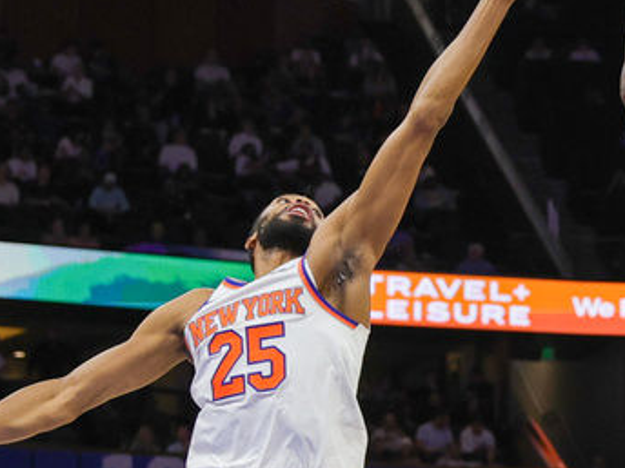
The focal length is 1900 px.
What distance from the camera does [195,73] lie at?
29014 mm

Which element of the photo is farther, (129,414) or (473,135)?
(473,135)

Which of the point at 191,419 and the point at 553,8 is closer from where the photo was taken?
the point at 191,419

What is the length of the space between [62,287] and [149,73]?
21.4 ft

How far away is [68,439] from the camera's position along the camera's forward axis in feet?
76.2

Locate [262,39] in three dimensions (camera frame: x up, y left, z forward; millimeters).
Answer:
(3373, 862, 32845)

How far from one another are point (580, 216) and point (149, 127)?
6.26m

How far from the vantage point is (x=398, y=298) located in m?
24.2

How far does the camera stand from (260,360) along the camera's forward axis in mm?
6006

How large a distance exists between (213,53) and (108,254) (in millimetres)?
6382

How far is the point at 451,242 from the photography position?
2607 centimetres

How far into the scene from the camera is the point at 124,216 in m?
24.4

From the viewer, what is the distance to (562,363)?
28.4 m

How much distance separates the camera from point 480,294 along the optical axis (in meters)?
24.6

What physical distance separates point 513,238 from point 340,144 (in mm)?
2809

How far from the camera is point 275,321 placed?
19.8 ft

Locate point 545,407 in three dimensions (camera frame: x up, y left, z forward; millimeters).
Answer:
(-2571, -3452, 28011)

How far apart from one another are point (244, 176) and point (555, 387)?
6.18 meters

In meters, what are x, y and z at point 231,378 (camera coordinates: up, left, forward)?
(-0.46, 0.25, 6.04)

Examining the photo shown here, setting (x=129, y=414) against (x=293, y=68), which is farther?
(x=293, y=68)

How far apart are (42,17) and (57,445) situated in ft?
36.5
